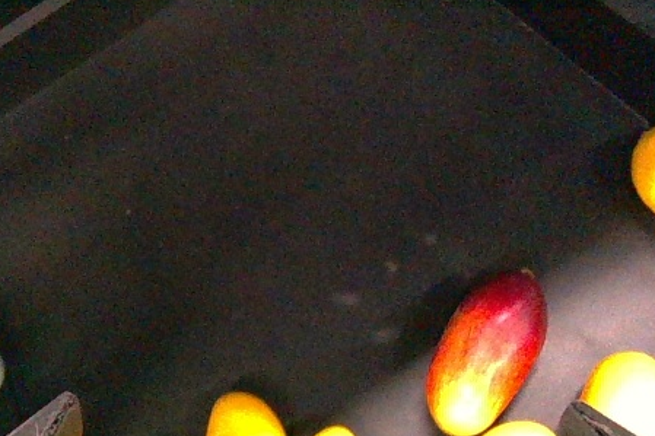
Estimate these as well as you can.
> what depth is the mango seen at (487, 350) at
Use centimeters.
Looks like 36.5 cm.
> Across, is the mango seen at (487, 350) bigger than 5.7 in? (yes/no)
No.
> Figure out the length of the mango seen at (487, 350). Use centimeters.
That's around 12.4 cm.
